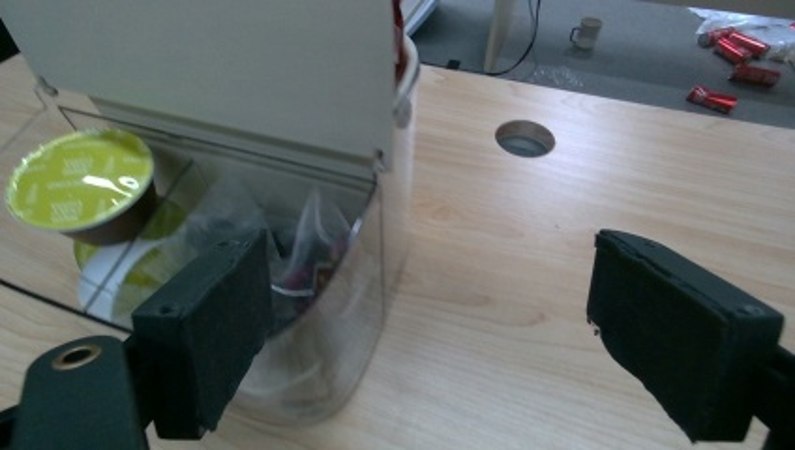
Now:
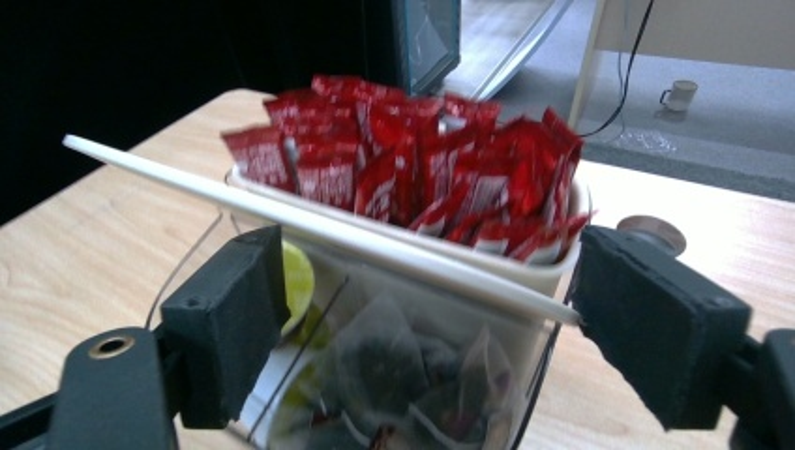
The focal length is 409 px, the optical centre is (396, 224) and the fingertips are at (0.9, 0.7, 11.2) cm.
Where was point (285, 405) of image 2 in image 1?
[127, 287]
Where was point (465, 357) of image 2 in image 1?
[300, 220]
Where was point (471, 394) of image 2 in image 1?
[305, 251]
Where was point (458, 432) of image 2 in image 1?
[292, 283]
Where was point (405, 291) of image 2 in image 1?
[248, 169]
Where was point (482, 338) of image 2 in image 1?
[313, 199]
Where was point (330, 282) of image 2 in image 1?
[173, 167]
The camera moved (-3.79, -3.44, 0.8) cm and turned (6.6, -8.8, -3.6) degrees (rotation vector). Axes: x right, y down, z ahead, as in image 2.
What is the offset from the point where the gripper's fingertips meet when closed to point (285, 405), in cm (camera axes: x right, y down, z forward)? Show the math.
Same point in image 1: (127, 287)
Lens distortion: small
Corrected for the turn = (127, 287) rotated by (-6.6, 8.8, 3.6) degrees = (200, 315)
Parallax in y = 315 - 405 = -90 px
Pixels from centre = 315 - 224 = 91 px
Depth = (focal length * move down - pixels from centre * move ahead) / parallax = (409 * (-3.44) - 91 * 0.8) / (-90) = (-1406.96 - 72.8) / (-90) = -1479.76 / (-90) = 16.4 cm
Right of the camera = (x - centre x) * depth / focal length = (285 - 396) * 16.4 / 409 = -4.5 cm
Down from the camera = (y - centre y) * depth / focal length = (405 - 224) * 16.4 / 409 = 7.3 cm
From the fingertips = (right, down, depth) - fingertips = (-4.5, 7.3, 16.4) - (0.9, 0.7, 11.2) = (-5.4, 6.6, 5.2) cm
Would the fingertips close on that exact spot? no
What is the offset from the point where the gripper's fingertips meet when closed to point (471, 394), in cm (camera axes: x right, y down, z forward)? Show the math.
Same point in image 1: (305, 251)
Lens distortion: small
Corrected for the turn = (305, 251) rotated by (-6.6, 8.8, 3.6) degrees = (366, 294)
Parallax in x = 366 - 471 = -105 px
Pixels from centre = 366 - 396 = -30 px
Depth = (focal length * move right - pixels from centre * move ahead) / parallax = (409 * (-3.79) - (-30) * 0.8) / (-105) = (-1550.11 - (-24)) / (-105) = -1526.11 / (-105) = 14.5 cm
Right of the camera = (x - centre x) * depth / focal length = (471 - 396) * 14.5 / 409 = 2.7 cm
Down from the camera = (y - centre y) * depth / focal length = (394 - 224) * 14.5 / 409 = 6.0 cm
From the fingertips = (right, down, depth) - fingertips = (2.7, 6.0, 14.5) - (0.9, 0.7, 11.2) = (1.8, 5.3, 3.3) cm
Would the fingertips close on that exact spot? no
